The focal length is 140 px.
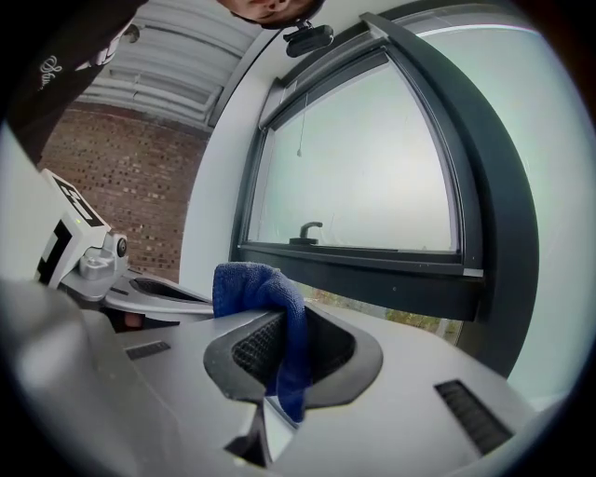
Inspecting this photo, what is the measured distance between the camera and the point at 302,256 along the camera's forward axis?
14.75 inches

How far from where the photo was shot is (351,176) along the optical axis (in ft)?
1.12

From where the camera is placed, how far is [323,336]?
7.7cm

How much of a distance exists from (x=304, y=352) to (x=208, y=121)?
196.6 centimetres

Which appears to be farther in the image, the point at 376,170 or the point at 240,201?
the point at 240,201

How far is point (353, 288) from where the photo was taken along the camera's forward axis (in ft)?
0.87

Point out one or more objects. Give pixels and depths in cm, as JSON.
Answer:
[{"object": "blue cloth", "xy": [258, 284], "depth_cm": 9.9}]

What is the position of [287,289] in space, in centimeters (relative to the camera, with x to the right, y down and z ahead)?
(-0.7, 3.9, 9.5)

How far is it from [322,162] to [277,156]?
32.3 centimetres

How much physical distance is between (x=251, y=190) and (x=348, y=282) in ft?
1.98

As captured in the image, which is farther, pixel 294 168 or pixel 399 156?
pixel 294 168

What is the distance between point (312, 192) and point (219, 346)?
1.446 ft

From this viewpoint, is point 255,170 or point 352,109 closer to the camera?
point 352,109

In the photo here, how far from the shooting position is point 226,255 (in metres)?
0.65

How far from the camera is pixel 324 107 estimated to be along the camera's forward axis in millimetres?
468

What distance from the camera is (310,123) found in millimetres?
513

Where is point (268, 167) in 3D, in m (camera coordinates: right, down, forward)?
(-0.148, -0.350, 0.691)

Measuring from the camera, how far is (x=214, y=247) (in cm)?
61.6
